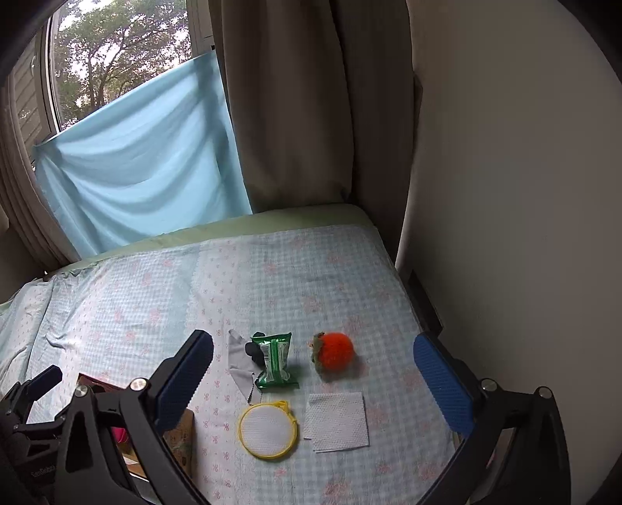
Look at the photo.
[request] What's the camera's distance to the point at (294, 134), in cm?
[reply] About 62.2 cm.
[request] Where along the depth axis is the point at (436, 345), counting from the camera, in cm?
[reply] About 9.3 cm.
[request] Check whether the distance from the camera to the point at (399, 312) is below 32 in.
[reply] Yes.
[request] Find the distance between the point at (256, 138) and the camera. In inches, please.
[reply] About 25.0 in.
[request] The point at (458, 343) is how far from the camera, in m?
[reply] About 0.547 m.
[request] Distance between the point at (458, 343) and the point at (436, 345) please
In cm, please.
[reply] About 60.1 cm.
